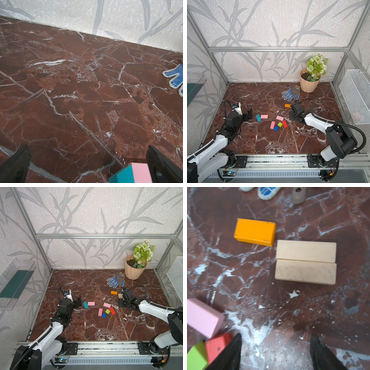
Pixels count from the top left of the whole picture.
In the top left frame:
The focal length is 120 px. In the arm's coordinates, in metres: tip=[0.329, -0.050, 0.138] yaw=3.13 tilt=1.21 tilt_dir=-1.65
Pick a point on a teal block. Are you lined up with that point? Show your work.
Teal block: pixel (121, 179)
Spot straight below the gripper: (72, 176)
Offset right in the image ≈ 0.067 m
Offset up in the image ≈ -0.005 m
Image right, in the arm's axes = (cos(yaw), sin(yaw)) = (cos(3.13), sin(3.13)) = (-1.000, 0.012)
Image up, in the arm's axes = (-sin(yaw), cos(yaw)) = (-0.012, -1.000)
Move = offset right * image right + offset up * image up = 0.067 * (-1.000, 0.012) + (-0.005) * (-0.012, -1.000) = (-0.067, 0.006) m
New position = tip + move = (0.329, -0.050) + (-0.067, 0.006) = (0.262, -0.044) m
Distance to move = sqrt((-0.067)^2 + 0.006^2) = 0.067 m
Lined up (within 0.02 m)? 0.067 >= 0.02, so no
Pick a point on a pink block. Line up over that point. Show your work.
Pink block: pixel (140, 173)
Spot straight below the gripper: (72, 176)
Offset right in the image ≈ 0.110 m
Offset up in the image ≈ 0.004 m
Image right, in the arm's axes = (cos(yaw), sin(yaw)) = (cos(3.13), sin(3.13)) = (-1.000, 0.012)
Image up, in the arm's axes = (-sin(yaw), cos(yaw)) = (-0.012, -1.000)
Move = offset right * image right + offset up * image up = 0.110 * (-1.000, 0.012) + 0.004 * (-0.012, -1.000) = (-0.110, -0.003) m
New position = tip + move = (0.329, -0.050) + (-0.110, -0.003) = (0.219, -0.053) m
Distance to move = sqrt((-0.110)^2 + (-0.003)^2) = 0.110 m
Lined up before moving (within 0.02 m)? 0.110 >= 0.02, so no
